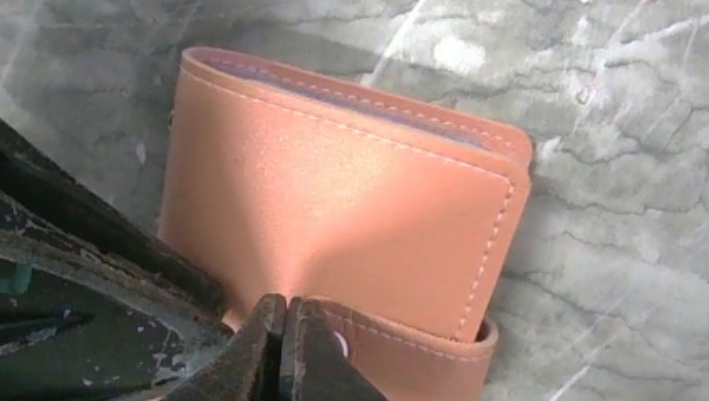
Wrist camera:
Would the point at (143,153) be farther from the viewpoint than the point at (376,7)?
Yes.
How much more remote from the camera is the point at (243,182) than the point at (7,286)? Report lengths in cm. Leave out the unit.
3.3
How long would a straight line from the point at (243,182) to the strap at pixel (418,361) be? Report lengths in cm. Leave out the unit.
5.2
At what distance from the camera does the strap at pixel (418,361) appear? Report lengths in cm. Leave out the unit.
15.1
Now find how far the point at (376,7) is from the point at (424,269). Report lengths in cm. Leave out the unit.
5.5
How distant is the point at (247,302) from the point at (143,153)? Report lengths in cm. Leave out the unit.
4.7
